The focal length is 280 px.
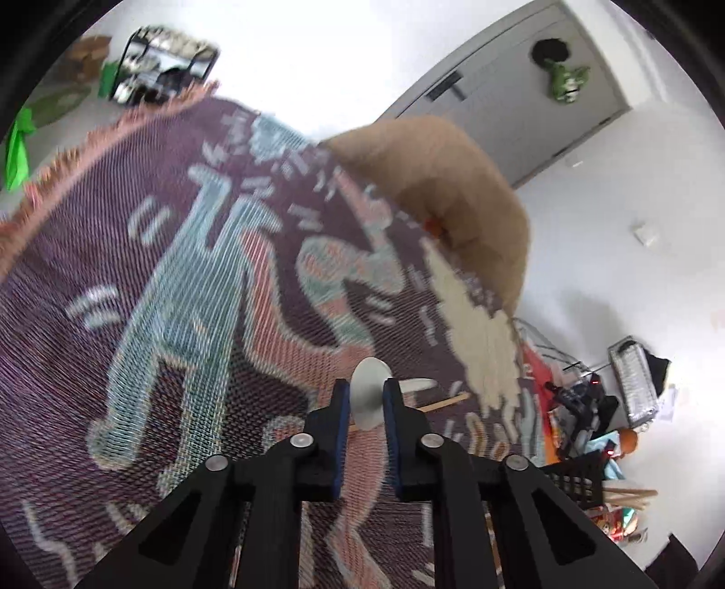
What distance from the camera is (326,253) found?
23.8 centimetres

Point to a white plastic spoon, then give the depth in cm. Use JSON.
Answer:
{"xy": [369, 369], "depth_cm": 14.5}

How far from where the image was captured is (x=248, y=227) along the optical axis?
190 mm

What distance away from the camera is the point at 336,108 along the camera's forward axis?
3.911 ft

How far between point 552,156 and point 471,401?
68.39 inches

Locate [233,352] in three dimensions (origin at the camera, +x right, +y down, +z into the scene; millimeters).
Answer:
(-74, 21, 144)

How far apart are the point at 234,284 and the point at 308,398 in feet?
0.282

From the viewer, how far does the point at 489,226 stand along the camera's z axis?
57.8 cm

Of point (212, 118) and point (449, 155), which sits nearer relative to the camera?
point (212, 118)

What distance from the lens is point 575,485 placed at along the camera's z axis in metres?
0.209

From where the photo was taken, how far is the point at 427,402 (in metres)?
0.237

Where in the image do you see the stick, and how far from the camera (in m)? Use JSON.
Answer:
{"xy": [447, 402], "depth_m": 0.254}

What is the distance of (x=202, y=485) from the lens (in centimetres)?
5.5

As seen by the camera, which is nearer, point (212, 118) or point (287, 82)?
point (212, 118)

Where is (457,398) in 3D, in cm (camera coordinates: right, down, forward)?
(9.6, 8.6, 27.0)

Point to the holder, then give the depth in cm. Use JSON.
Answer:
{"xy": [576, 480], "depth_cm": 21.6}

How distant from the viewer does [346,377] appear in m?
0.188

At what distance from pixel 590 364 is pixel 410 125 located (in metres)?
0.938

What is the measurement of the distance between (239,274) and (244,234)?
3.6 centimetres

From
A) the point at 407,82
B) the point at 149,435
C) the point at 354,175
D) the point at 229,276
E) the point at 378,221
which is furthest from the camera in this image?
the point at 407,82
